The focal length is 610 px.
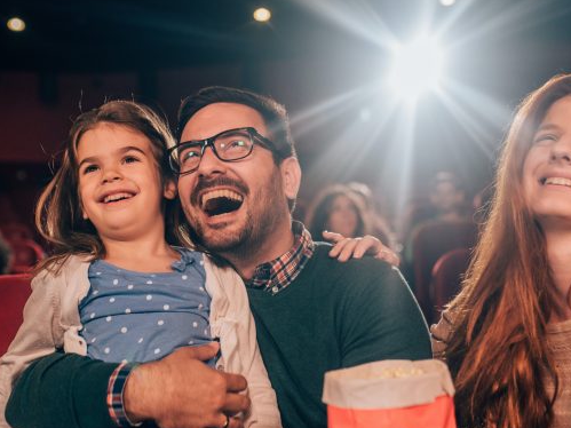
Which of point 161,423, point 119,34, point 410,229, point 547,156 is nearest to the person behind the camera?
point 161,423

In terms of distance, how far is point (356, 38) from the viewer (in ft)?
34.2

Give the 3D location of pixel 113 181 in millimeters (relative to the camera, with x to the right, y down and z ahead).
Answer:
(-436, -83, 1545)

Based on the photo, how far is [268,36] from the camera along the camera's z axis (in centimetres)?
1012

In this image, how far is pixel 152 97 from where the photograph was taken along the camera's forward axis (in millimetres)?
11545

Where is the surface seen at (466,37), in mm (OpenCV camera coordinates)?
(2790, -2726, 9453)

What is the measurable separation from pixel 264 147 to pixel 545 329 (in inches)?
34.1

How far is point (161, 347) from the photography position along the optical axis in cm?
139

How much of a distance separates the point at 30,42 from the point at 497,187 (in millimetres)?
10221

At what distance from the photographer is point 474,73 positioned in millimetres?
10556

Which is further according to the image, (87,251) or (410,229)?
(410,229)

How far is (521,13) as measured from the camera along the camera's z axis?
29.1 feet

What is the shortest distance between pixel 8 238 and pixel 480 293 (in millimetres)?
4976

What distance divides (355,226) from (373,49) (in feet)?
24.3

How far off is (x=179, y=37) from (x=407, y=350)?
386 inches

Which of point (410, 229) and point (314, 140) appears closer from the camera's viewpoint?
point (410, 229)

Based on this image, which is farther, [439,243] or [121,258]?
[439,243]

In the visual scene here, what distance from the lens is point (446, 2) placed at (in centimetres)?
808

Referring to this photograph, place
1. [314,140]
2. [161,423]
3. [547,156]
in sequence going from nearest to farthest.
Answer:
[161,423] → [547,156] → [314,140]

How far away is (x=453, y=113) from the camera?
11951 mm

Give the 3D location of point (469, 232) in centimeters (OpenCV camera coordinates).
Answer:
(105, 11, 349)

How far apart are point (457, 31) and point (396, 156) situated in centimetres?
361

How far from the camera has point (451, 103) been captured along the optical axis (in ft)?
38.4
